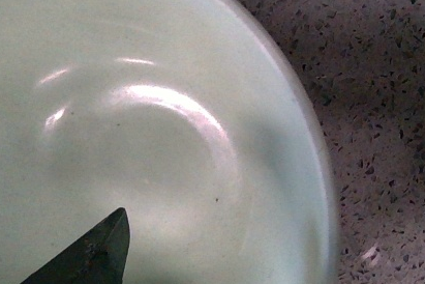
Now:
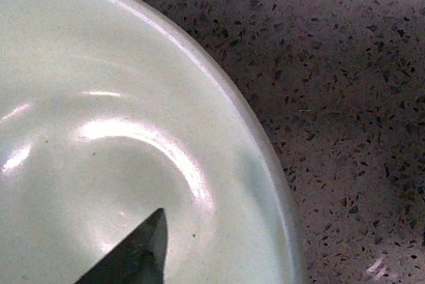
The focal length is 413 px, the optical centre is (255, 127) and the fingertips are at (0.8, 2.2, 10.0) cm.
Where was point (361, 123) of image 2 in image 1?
[375, 88]
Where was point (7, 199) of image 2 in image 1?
[36, 169]
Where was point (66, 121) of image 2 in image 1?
[91, 92]
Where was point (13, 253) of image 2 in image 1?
[42, 221]
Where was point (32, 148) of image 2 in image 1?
[58, 120]
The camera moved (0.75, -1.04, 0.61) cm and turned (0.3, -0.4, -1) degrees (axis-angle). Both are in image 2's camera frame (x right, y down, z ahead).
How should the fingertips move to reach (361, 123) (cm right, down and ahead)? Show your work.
In image 1: (375, 88)
Lens distortion: small
With the camera's turn undone = (375, 88) rotated by (-0.3, 0.4, 1) degrees = (379, 92)
Parallax in y = 92 - 123 = -31 px
Pixels from centre = 92 - 127 = -35 px
Depth = (focal length * move down - pixels from centre * move ahead) / parallax = (413 * (-1.04) - (-35) * 0.61) / (-31) = (-429.52 - (-21.35)) / (-31) = -408.17 / (-31) = 13.2 cm
Right of the camera = (x - centre x) * depth / focal length = (361 - 255) * 13.2 / 413 = 3.4 cm
Down from the camera = (y - centre y) * depth / focal length = (123 - 127) * 13.2 / 413 = -0.1 cm
From the fingertips = (right, down, depth) - fingertips = (3.4, -0.1, 13.2) - (0.8, 2.2, 10.0) = (2.6, -2.3, 3.2) cm
Between the fingers? no
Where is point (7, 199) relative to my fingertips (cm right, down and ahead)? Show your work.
In image 1: (36, 169)
Lens distortion: small
With the camera's turn undone = (36, 169) rotated by (-0.3, 0.4, 1) degrees = (39, 167)
Parallax in x = 39 - 7 = 32 px
Pixels from centre = 39 - 255 = -216 px
Depth = (focal length * move right - pixels from centre * move ahead) / parallax = (413 * 0.75 - (-216) * 0.61) / 32 = (309.75 - (-131.76)) / 32 = 441.51 / 32 = 13.8 cm
Right of the camera = (x - centre x) * depth / focal length = (7 - 255) * 13.8 / 413 = -8.3 cm
Down from the camera = (y - centre y) * depth / focal length = (199 - 127) * 13.8 / 413 = 2.4 cm
From the fingertips = (right, down, depth) - fingertips = (-8.3, 2.4, 13.8) - (0.8, 2.2, 10.0) = (-9.1, 0.2, 3.8) cm
Between the fingers? no
